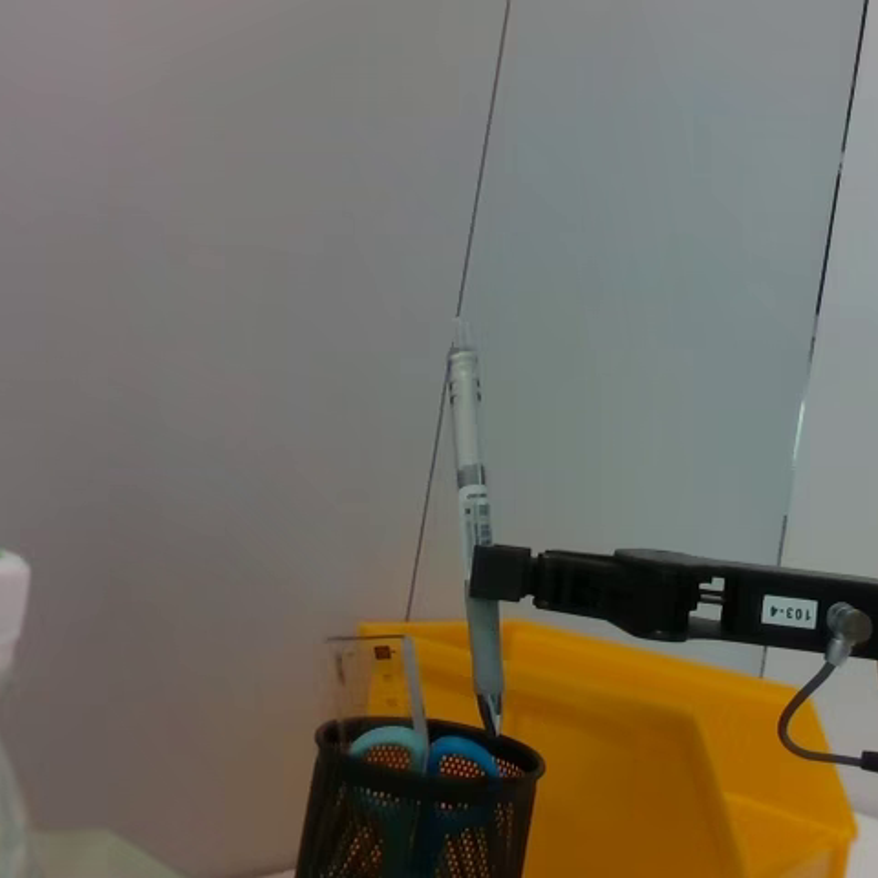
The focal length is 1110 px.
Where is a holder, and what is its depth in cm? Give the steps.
Pixel: (421, 813)
Opposite edges: (317, 751), (536, 784)
Size in pixels = sqrt((536 - 317)^2 + (784 - 751)^2) = 221 px
Actual size ≈ 7.5 cm
Depth = focal length * actual size / size in pixels = 1110 * 7.5 / 221 = 37.7 cm
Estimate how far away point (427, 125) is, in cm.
56.7
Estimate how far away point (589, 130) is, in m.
0.670
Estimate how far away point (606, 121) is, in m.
0.680
